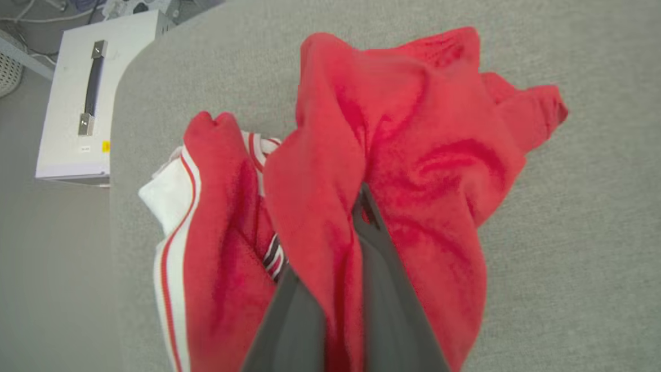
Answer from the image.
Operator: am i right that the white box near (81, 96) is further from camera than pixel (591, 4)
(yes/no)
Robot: Yes.
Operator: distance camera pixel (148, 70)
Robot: 26.7 centimeters.
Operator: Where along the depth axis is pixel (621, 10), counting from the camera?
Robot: 17.1 centimeters.
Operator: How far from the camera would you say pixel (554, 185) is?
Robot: 16.5 centimeters.
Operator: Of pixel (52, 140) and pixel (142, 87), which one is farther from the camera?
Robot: Pixel (52, 140).
